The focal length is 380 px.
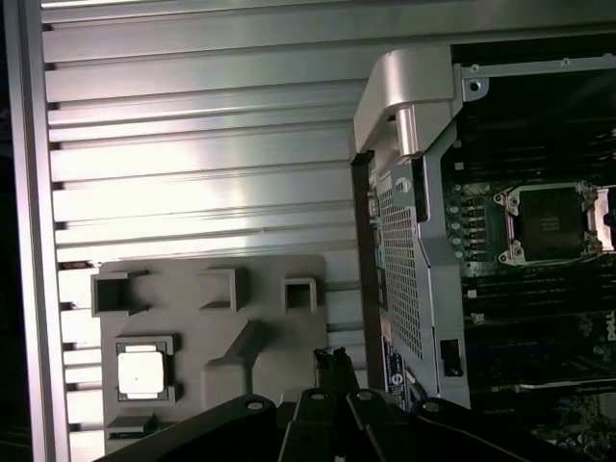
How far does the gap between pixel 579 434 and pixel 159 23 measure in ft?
1.851

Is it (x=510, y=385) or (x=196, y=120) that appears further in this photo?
(x=196, y=120)

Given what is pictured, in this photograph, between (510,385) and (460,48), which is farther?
(510,385)

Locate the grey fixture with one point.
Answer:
(260, 326)

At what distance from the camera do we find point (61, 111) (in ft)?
1.235

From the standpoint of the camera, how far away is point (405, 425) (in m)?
0.094

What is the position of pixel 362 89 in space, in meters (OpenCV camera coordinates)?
(0.055, -0.146, 0.372)

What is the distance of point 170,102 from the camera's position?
1.230ft

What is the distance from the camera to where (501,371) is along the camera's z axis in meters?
0.308

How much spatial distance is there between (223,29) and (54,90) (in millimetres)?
180

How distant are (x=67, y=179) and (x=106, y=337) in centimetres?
16.1

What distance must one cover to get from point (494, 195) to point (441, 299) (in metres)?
0.196

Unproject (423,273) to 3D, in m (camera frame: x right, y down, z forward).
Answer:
(0.065, 0.020, 0.210)

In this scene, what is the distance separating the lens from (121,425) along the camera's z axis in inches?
13.58

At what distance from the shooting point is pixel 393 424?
94mm

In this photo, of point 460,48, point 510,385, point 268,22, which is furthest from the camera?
point 268,22

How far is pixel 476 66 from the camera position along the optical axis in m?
0.205

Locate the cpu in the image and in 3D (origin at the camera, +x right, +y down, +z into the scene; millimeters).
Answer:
(144, 370), at (-150, 122, 351)

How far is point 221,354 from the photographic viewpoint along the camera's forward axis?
1.198 feet
